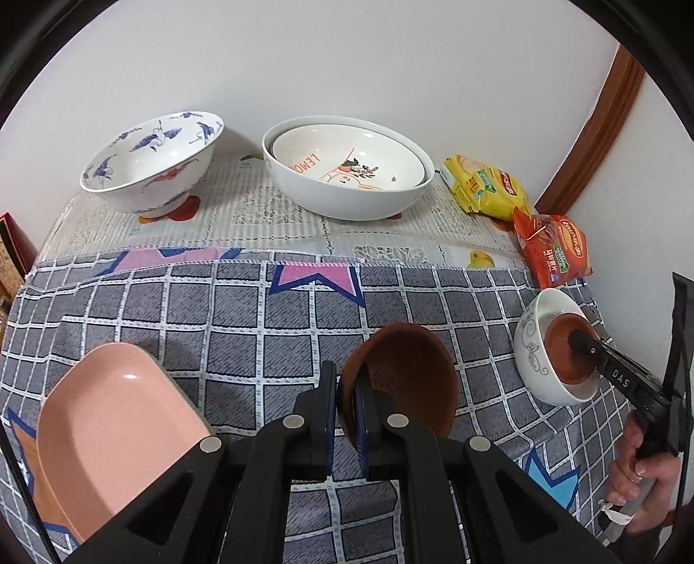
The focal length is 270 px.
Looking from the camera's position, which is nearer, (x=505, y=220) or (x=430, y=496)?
(x=430, y=496)

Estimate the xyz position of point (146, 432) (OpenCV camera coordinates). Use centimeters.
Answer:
(-13.5, 8.9, 13.0)

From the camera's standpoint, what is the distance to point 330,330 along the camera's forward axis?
213mm

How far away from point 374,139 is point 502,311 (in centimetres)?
27.8

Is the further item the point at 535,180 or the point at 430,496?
the point at 535,180

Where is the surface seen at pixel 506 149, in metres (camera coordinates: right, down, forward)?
(0.316, -0.295, 0.381)

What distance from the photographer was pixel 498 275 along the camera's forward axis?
28.0cm

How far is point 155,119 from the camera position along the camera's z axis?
0.751 feet

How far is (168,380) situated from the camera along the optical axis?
0.444 feet

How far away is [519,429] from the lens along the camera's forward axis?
18.5 centimetres

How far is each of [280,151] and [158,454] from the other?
319 mm

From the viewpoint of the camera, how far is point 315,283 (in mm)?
229

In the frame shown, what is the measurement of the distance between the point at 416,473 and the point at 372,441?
1.9 cm

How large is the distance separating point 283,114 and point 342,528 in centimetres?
45.1

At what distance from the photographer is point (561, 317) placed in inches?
7.59

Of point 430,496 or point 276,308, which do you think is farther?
point 276,308

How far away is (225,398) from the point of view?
0.168 meters

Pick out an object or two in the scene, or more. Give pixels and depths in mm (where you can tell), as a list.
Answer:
- large white bowl [338, 191]: 215 mm
- blue-patterned bowl [152, 165]: 258 mm
- brown bowl [412, 373]: 135 mm
- lemon-print bowl [347, 160]: 335 mm
- pink plate [113, 429]
